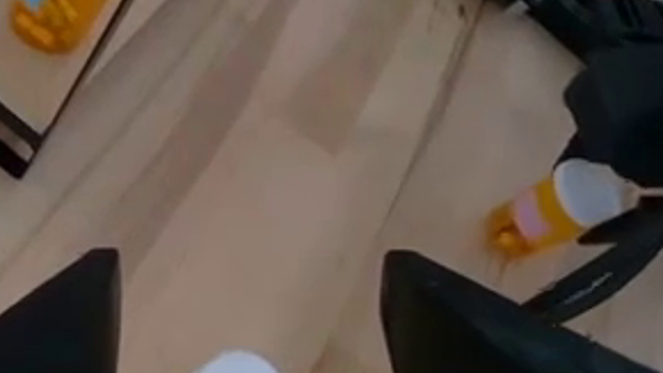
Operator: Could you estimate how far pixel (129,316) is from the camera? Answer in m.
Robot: 0.353m
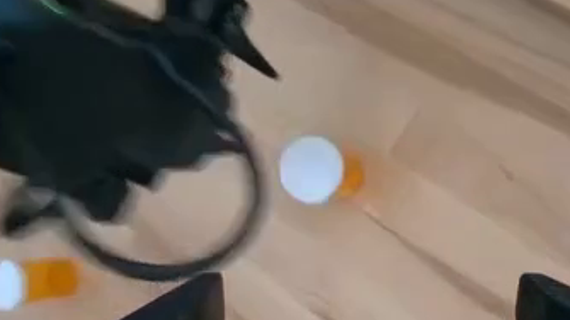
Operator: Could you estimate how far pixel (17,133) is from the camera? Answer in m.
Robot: 0.203m
